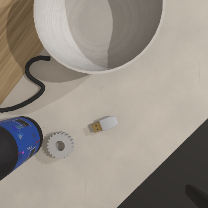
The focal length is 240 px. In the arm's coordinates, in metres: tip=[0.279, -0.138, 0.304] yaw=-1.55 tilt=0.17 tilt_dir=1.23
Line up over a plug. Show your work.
Plug: pixel (105, 124)
Going straight down, the gripper lands at: (103, 126)
Gap right in the image ≈ 0.003 m
Gap up in the image ≈ 0.003 m
Image right, in the arm's axes = (cos(yaw), sin(yaw)) = (cos(-1.55), sin(-1.55)) = (0.021, -1.000)
Image up, in the arm's axes = (-sin(yaw), cos(yaw)) = (1.000, 0.021)
Move = gap right * image right + gap up * image up = 0.003 * (0.021, -1.000) + 0.003 * (1.000, 0.021) = (0.003, -0.003) m
Target = tip + move = (0.279, -0.138) + (0.003, -0.003) = (0.282, -0.141) m
Distance to move = sqrt(0.003^2 + (-0.003)^2) = 0.004 m
Lined up already (within 0.02 m)? 0.004 < 0.02, so yes
